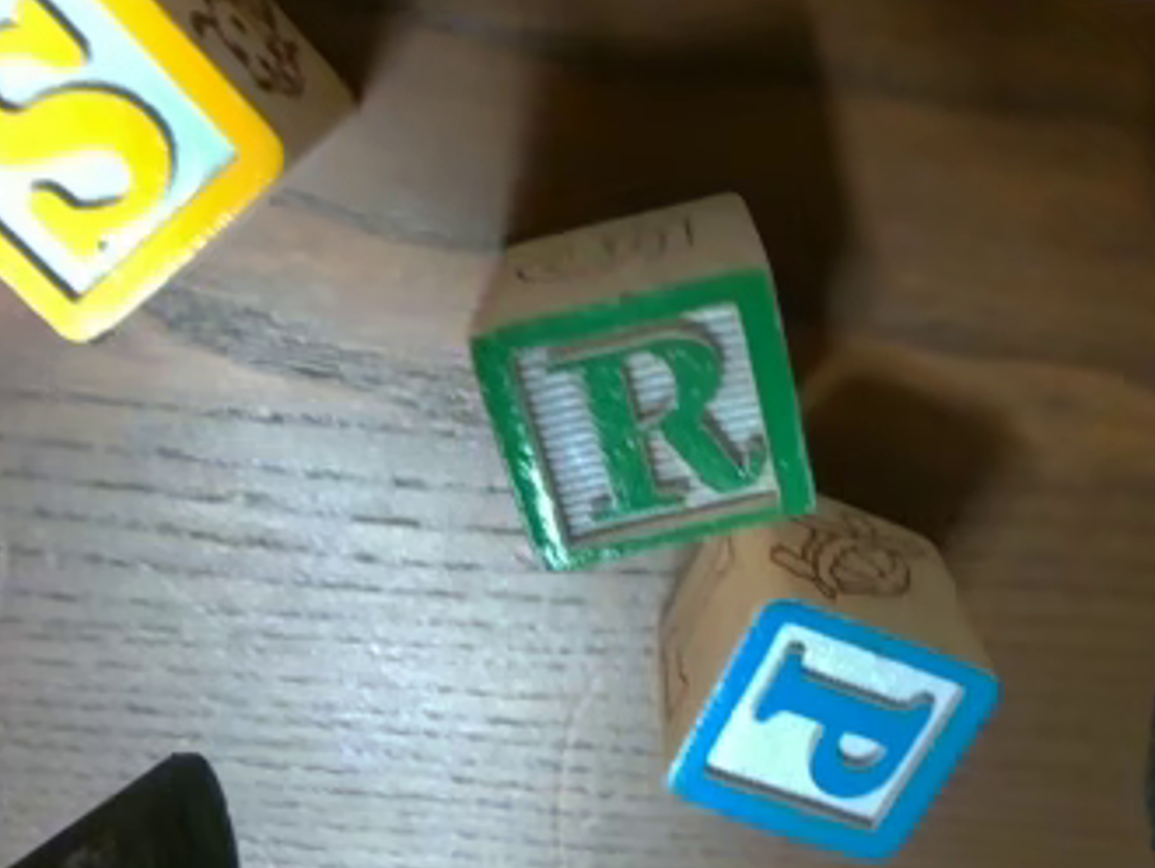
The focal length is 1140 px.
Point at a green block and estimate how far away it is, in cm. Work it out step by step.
Position in the image: (631, 365)
Opposite edges: (492, 421), (784, 348)
Span in pixels = sqrt((784 - 492)^2 + (421 - 348)^2) = 301 px
True span ≈ 2.9 cm
Distance = focal length * true span / span in pixels = 1140 * 2.9 / 301 = 11.0 cm
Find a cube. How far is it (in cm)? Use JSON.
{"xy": [89, 99], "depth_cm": 9.8}
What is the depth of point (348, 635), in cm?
15.6
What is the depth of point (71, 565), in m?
0.150
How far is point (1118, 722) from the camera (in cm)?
16.7
